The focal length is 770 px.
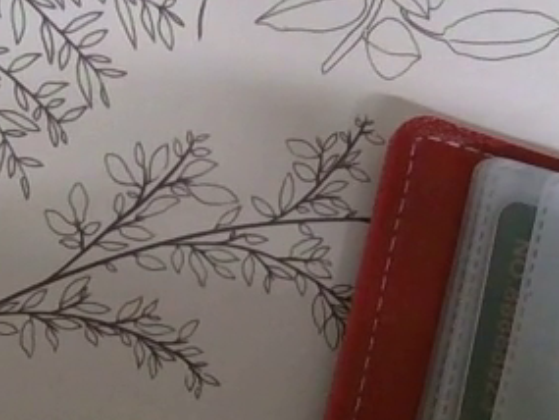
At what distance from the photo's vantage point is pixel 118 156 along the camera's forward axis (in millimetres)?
113

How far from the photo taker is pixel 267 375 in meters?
0.114

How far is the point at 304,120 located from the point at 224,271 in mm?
27

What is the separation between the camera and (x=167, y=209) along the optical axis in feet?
0.373

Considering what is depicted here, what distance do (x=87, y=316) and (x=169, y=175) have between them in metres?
0.024

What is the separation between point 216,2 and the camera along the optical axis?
0.119 meters

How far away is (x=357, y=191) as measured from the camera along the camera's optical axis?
12.0cm

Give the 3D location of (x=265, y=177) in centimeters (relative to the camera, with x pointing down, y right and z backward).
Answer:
(-0.5, -0.2, -11.7)

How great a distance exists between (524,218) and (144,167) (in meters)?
0.056

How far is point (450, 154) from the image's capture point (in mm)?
116

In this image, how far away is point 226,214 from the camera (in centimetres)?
11.5

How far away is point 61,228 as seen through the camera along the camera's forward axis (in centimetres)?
11.0

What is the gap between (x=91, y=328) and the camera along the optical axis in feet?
0.359

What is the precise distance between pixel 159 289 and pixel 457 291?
1.70 inches

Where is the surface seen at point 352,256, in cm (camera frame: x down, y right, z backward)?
(0.7, 1.1, -11.9)

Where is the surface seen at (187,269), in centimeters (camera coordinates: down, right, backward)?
(0.9, -1.4, -11.3)

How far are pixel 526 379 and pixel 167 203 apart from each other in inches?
2.27
